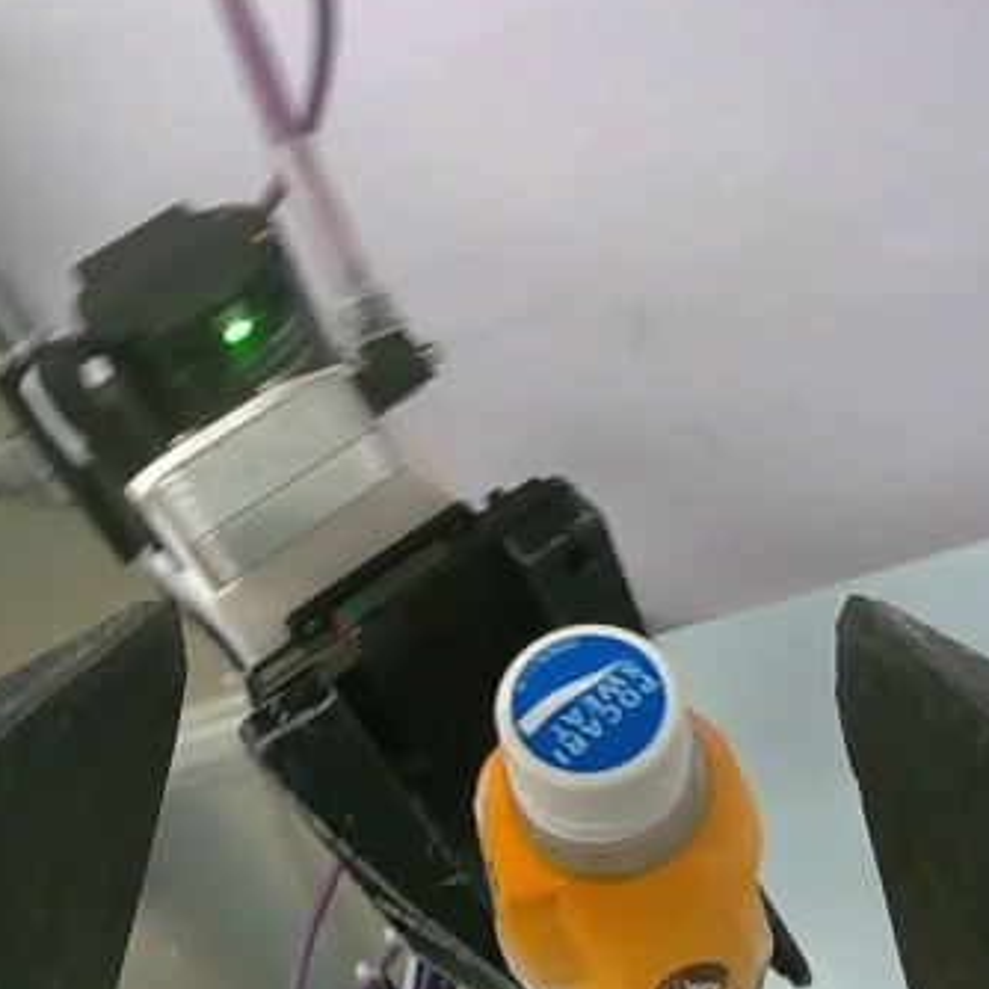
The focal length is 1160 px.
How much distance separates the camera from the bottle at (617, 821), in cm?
Approximately 18.7 cm.
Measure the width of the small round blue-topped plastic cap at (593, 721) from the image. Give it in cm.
About 3.0 cm across.
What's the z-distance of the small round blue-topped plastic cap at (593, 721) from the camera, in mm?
188 mm or so.
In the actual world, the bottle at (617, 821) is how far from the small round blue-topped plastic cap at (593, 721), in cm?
About 1.7 cm apart.
